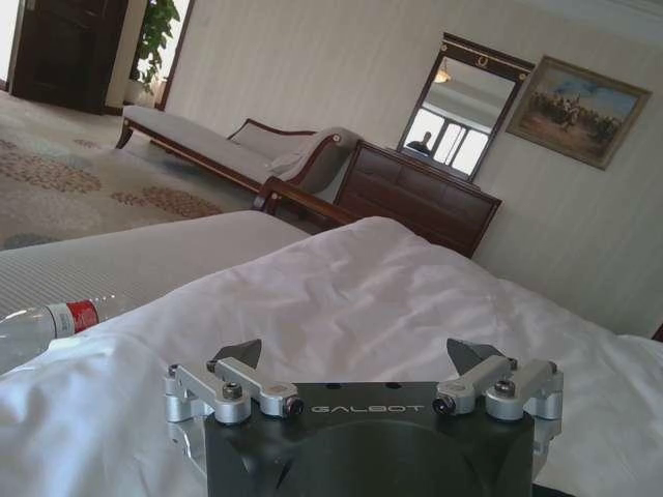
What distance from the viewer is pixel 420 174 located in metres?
2.980

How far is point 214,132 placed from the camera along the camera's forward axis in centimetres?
375.1

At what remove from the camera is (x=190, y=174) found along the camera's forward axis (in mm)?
3463

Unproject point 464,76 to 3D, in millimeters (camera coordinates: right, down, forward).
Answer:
(1023, -1385, 3164)

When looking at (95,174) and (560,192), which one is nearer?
(95,174)

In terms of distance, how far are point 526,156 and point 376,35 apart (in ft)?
5.099

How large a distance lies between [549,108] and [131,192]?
3032mm

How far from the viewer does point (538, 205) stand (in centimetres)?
321.0

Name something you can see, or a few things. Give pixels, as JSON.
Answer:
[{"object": "water bottle", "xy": [47, 323]}]

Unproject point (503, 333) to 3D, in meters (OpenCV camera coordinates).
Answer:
(0.373, 0.174, 0.889)

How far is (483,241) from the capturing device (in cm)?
336.9

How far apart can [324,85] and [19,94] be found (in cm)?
261.6

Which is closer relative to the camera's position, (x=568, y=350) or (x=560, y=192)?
(x=568, y=350)

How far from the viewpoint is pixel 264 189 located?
1772 mm

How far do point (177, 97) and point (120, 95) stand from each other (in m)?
0.993

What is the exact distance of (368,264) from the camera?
3.144ft

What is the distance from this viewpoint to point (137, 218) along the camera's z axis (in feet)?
7.325

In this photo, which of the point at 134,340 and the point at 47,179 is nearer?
the point at 134,340
